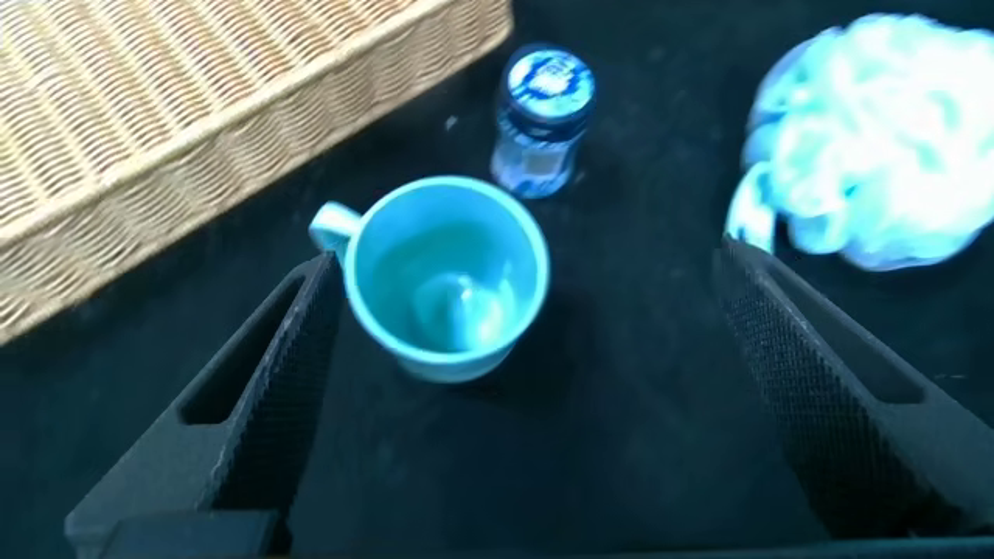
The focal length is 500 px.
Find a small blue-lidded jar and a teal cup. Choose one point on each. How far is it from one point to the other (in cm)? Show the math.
Small blue-lidded jar: pixel (547, 79), depth ≈ 24.9 cm
Teal cup: pixel (443, 250), depth ≈ 26.8 cm
Difference in the image plane ≈ 10.0 cm
Depth difference = 26.8 - 24.9 = 1.9 cm
Straight-line distance = sqrt(difference in the image plane^2 + depth difference^2) = sqrt(10.0^2 + 1.9^2) = 10.2 cm
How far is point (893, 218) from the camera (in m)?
0.25
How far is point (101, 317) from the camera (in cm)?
28.0
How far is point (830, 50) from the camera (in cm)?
26.4
